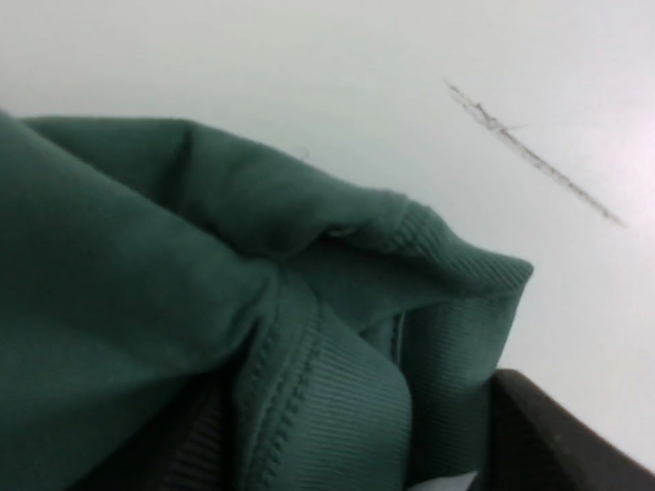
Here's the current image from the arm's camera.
Prompt: Give me the depth of pixel <96, 270>. (in inches)
Response: 4.4 inches or so.

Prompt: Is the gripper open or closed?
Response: At least partly open

Prompt: So how far away from us is the spot at pixel <335, 410> in this picture? (in inches)
Response: Close to 4.0 inches.

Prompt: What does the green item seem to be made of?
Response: It seems to be made of soft knit fabric with a ribbed band.

Prompt: How far from the camera would you say pixel <121, 431> is? (in inches)
Response: It's 4.5 inches away.

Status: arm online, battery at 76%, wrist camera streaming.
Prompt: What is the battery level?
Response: 76%

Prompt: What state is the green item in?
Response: It is crumpled and loosely folded over itself.

